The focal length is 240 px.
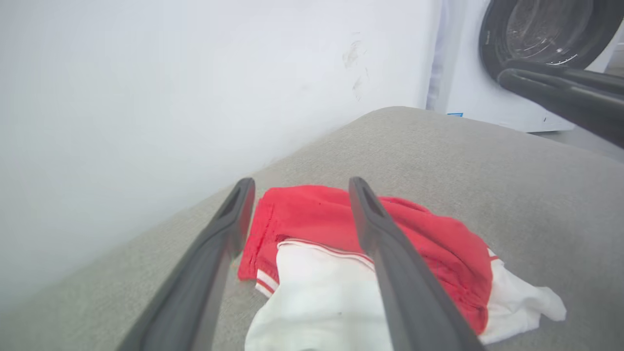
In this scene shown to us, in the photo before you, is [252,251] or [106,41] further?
[106,41]

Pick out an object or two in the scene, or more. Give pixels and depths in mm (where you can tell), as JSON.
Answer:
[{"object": "garment", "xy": [312, 214], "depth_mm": 251}, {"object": "washing machine door", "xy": [536, 29]}]

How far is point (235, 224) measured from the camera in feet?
0.262

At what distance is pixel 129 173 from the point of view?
0.435 m

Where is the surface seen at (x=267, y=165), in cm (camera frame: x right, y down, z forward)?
(-10.8, -1.1, 61.5)

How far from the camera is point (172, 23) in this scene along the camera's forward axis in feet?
1.283

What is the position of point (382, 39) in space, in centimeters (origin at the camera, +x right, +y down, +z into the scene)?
(21.7, -38.6, 70.2)

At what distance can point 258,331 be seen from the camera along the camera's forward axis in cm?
18.6

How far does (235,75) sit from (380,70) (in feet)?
1.540

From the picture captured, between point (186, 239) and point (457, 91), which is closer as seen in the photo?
point (186, 239)

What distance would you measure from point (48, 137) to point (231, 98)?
29.9 cm

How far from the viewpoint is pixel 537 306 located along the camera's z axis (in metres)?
0.189

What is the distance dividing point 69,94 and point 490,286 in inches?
22.50

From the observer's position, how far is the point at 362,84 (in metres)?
0.721

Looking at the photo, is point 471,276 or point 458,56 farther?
point 458,56

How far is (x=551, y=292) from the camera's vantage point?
197mm

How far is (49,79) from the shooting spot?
32.5 centimetres

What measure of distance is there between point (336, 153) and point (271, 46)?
0.895 feet
